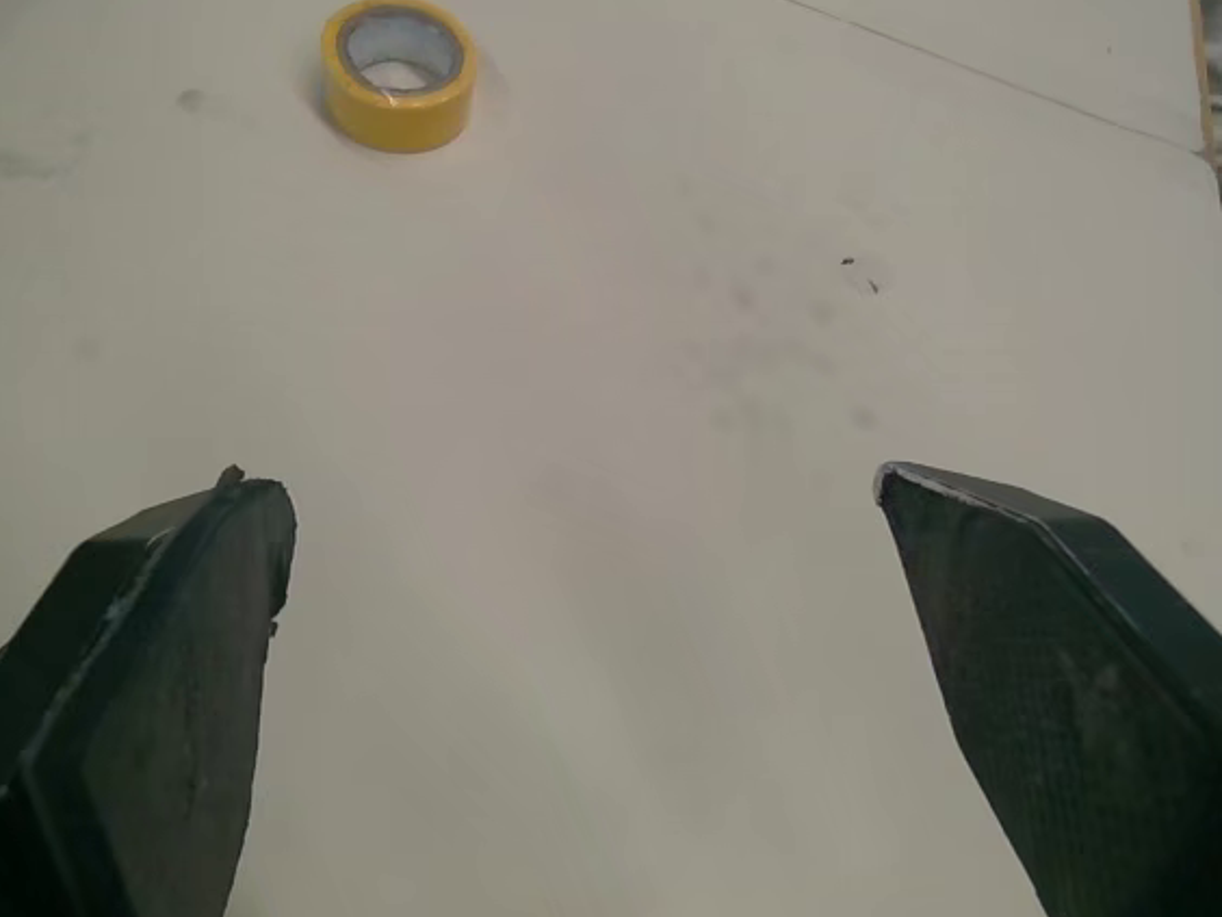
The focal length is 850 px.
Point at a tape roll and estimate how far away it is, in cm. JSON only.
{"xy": [395, 55], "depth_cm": 26.4}
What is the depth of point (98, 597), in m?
0.064
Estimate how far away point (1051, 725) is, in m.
0.069
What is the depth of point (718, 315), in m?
0.248
